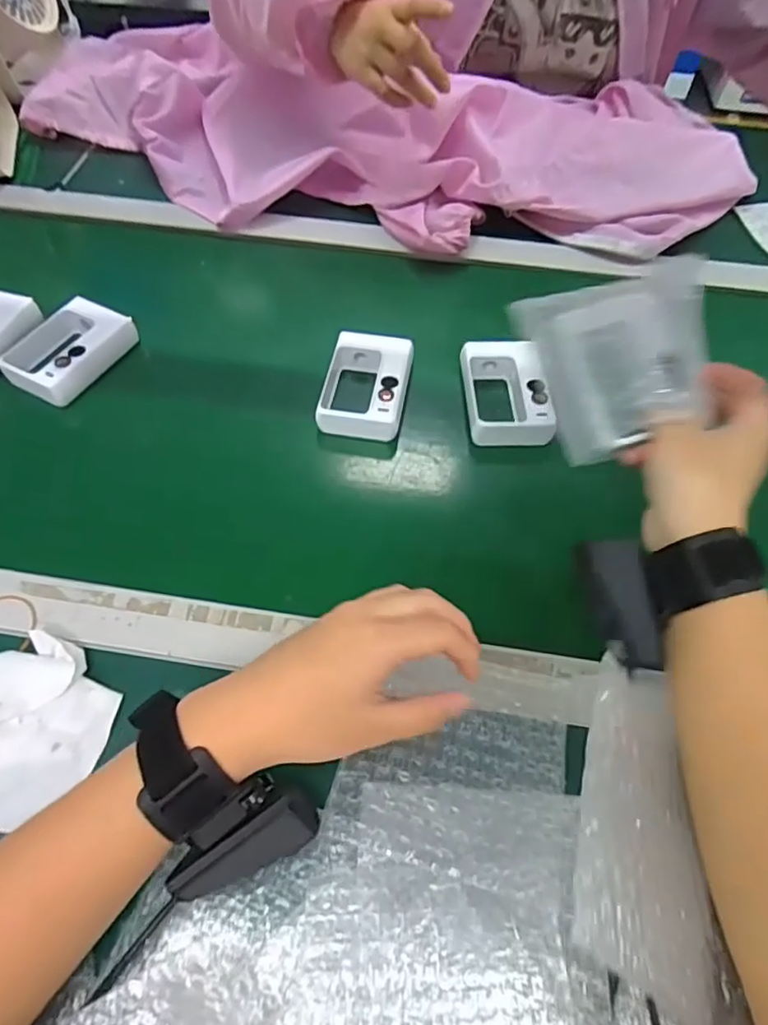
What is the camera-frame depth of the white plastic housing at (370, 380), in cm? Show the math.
Opposite edges: (373, 334), (352, 438)
Real size across the line of sight ~ 8.9 cm
Size in the image = sqrt((373 - 352)**2 + (438 - 334)**2) = 106 px
Focal length ~ 590 px
Distance = focal length * real size / size in the image = 590 * 8.9 / 106 = 49.5 cm
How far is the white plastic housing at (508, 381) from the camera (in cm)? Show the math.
Opposite edges: (507, 341), (507, 447)
Real size across the line of sight ~ 8.7 cm
Size in the image = 447 - 341 = 106 px
Distance = focal length * real size / size in the image = 590 * 8.7 / 106 = 48.4 cm
